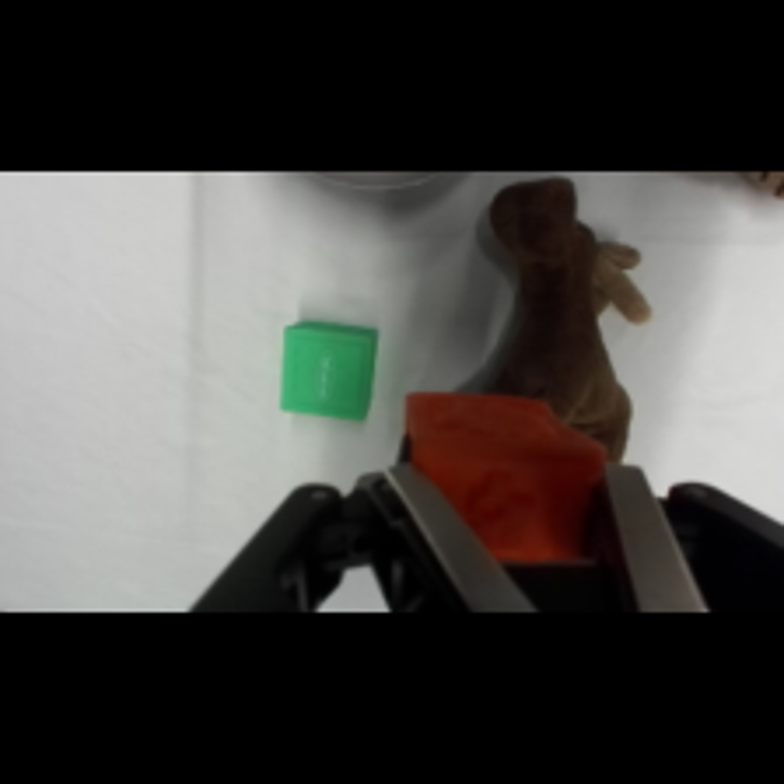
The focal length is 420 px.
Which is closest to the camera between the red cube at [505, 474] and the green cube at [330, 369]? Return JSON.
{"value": "red cube"}

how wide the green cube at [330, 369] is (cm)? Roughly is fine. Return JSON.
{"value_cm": 5}

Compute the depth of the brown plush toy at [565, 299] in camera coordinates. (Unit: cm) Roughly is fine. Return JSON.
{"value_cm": 25}

